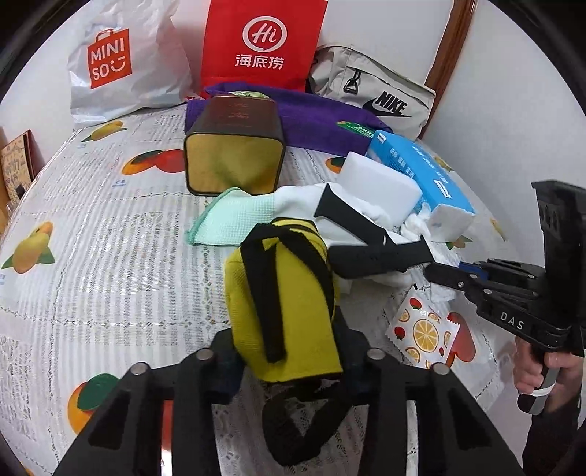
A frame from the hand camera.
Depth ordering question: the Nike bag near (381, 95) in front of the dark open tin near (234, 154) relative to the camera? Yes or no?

No.

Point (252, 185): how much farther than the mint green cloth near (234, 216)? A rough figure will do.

Around 4 centimetres.

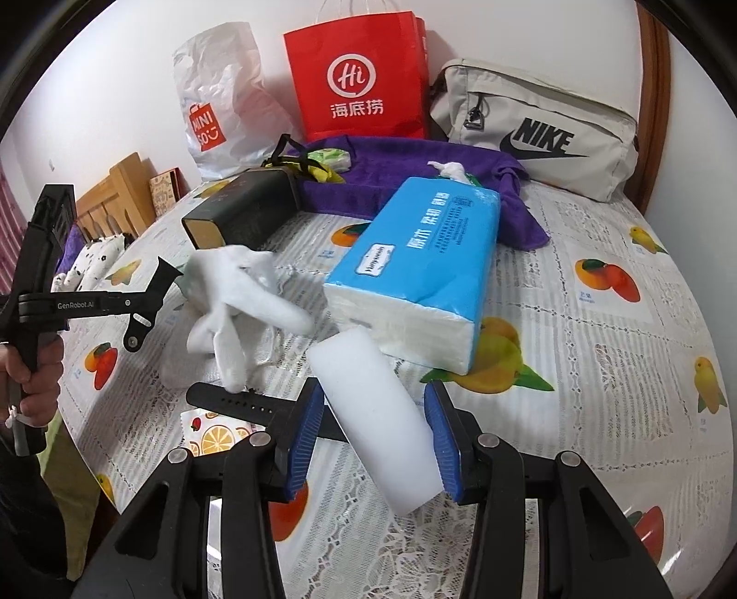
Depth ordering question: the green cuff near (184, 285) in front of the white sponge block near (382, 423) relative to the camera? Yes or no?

No.

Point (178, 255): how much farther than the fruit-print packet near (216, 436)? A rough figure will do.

Around 16 centimetres.

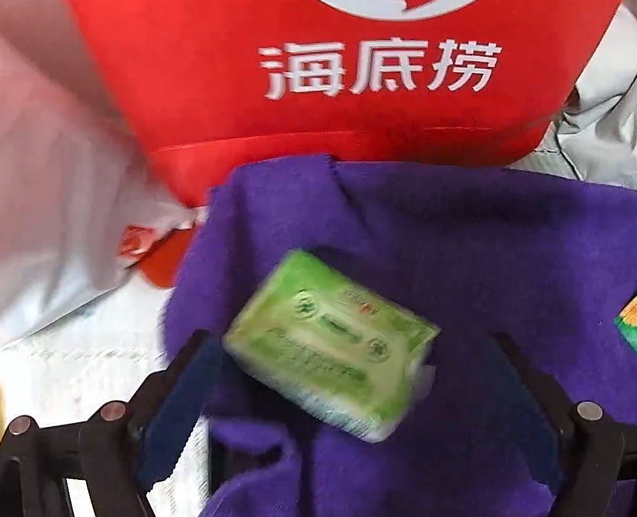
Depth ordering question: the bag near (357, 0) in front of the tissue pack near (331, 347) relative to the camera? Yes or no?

Yes.

